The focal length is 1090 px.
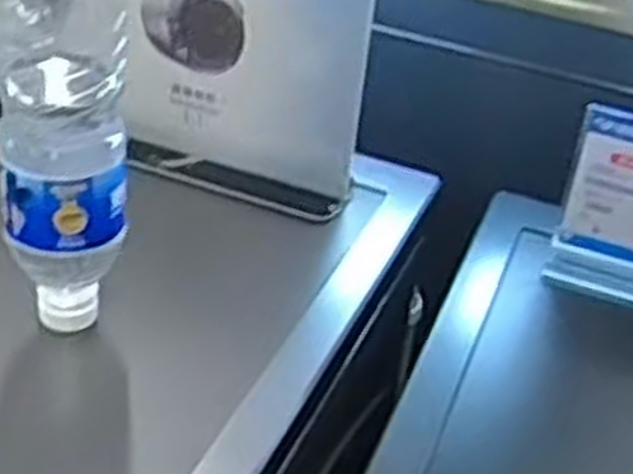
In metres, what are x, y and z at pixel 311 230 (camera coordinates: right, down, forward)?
(-0.003, -0.004, 0.744)

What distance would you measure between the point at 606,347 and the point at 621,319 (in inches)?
1.39

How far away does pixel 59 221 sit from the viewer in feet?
1.796

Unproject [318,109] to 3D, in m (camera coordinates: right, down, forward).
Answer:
(0.001, -0.084, 0.724)

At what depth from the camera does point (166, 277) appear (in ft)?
2.516

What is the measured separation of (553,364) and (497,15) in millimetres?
281

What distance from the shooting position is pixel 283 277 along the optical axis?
0.757 m

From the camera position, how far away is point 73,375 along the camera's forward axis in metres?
0.589

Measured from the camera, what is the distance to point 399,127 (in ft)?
3.071

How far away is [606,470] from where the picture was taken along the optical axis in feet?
2.673

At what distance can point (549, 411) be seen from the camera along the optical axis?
0.804 meters

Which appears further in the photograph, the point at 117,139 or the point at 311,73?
the point at 311,73

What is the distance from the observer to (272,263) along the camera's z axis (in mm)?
758

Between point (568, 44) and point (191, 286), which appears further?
point (568, 44)

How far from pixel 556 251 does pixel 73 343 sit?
32.0cm

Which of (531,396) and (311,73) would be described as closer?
(311,73)

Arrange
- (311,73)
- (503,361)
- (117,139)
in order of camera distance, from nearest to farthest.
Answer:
(117,139), (311,73), (503,361)

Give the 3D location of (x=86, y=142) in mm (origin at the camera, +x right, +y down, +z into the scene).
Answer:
(-114, -47, 547)

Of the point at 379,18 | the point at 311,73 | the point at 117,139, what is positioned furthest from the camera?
the point at 379,18

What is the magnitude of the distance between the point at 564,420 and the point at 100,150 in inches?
16.63

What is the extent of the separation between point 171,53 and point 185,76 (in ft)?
0.057

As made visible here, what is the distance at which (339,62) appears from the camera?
70.1 cm

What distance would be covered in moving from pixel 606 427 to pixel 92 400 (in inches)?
15.41
